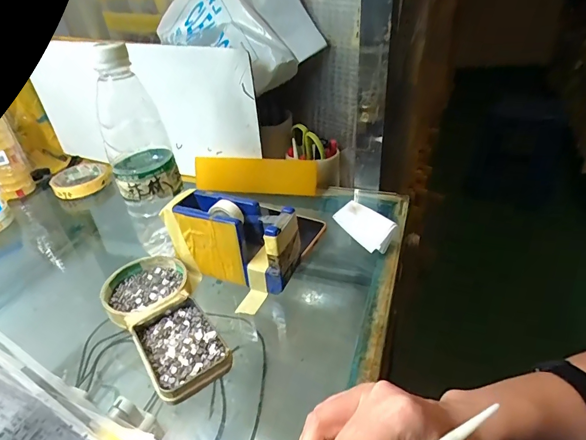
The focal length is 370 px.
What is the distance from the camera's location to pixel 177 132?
1.913 ft

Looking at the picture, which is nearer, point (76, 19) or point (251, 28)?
point (251, 28)

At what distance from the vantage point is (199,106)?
54.2 centimetres

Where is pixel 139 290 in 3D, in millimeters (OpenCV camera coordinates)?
(-157, 72, 383)

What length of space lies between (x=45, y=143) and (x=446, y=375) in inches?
66.55

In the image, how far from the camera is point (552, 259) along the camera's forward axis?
1.42 m

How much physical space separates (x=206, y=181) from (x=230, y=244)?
231 millimetres

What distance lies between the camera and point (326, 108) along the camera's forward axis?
0.59 m

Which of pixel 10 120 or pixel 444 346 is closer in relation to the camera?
pixel 10 120

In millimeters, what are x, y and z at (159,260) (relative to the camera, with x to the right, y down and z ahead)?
(-148, 45, 413)

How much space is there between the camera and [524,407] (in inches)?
10.46

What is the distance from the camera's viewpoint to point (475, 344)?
1.62 metres

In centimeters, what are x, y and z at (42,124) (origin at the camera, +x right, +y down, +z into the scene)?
(-45.7, -17.4, 68.1)

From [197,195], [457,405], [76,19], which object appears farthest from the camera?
[76,19]

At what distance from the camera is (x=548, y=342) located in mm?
1576

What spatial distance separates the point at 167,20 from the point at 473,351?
5.520 feet

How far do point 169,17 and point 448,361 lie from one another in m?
1.62

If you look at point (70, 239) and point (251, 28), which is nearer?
point (251, 28)

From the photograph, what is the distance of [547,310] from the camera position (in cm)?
151.9

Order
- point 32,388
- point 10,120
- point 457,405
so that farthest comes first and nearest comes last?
point 10,120 → point 32,388 → point 457,405

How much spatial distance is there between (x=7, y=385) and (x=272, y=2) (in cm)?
52.6

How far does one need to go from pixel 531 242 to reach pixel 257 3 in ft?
4.65

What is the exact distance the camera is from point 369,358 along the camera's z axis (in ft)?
1.03
